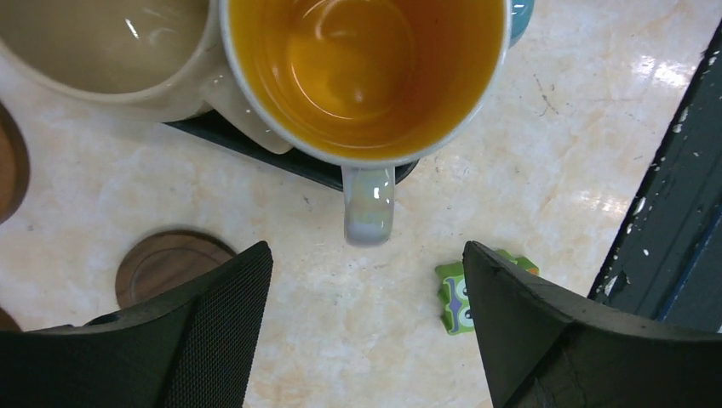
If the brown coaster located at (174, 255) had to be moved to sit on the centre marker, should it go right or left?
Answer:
right
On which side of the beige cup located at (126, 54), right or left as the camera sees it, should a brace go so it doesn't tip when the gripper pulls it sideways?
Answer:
right
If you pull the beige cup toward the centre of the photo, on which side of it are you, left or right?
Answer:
right
